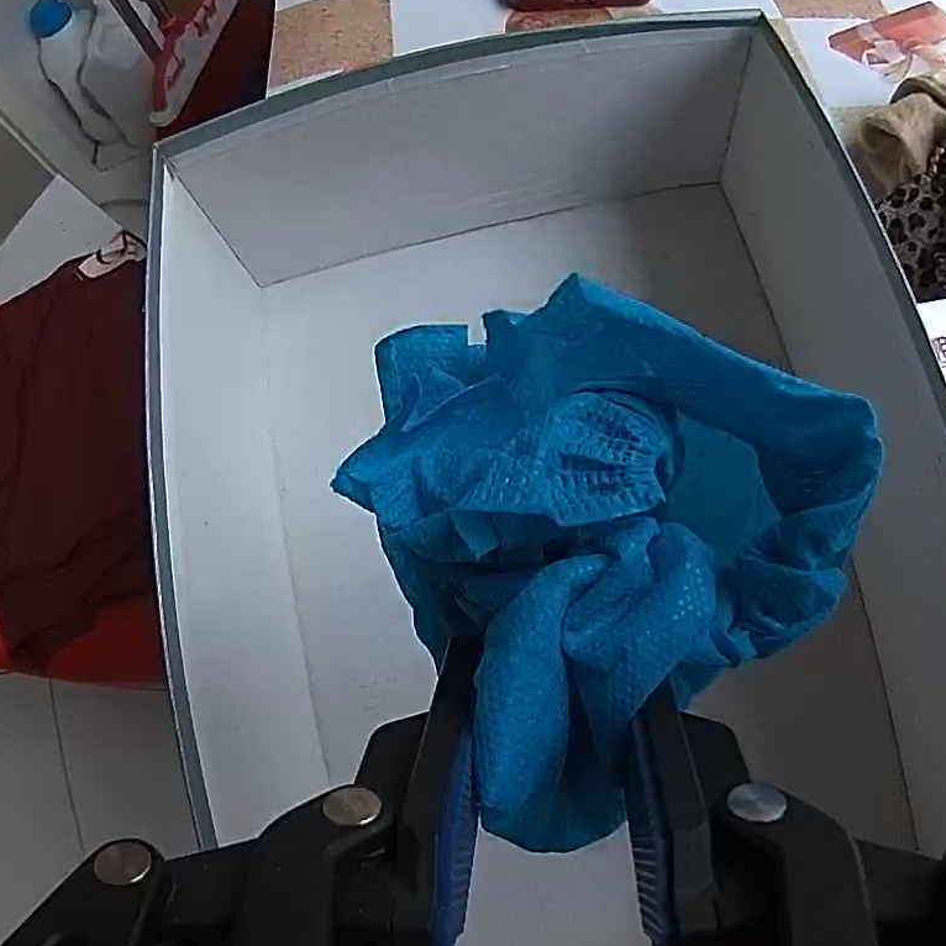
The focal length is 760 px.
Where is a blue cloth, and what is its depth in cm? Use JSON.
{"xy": [605, 481], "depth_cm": 10.8}
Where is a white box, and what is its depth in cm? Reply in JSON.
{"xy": [445, 110], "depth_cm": 22.8}
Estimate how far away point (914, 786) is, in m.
0.23
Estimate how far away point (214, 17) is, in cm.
79.3
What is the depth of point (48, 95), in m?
0.84
